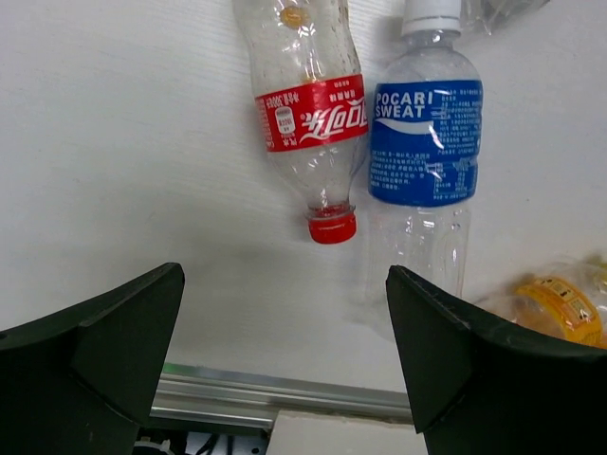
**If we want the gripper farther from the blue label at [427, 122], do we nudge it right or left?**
left

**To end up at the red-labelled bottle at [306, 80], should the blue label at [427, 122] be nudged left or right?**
left

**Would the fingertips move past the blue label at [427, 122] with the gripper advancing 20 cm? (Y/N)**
Y

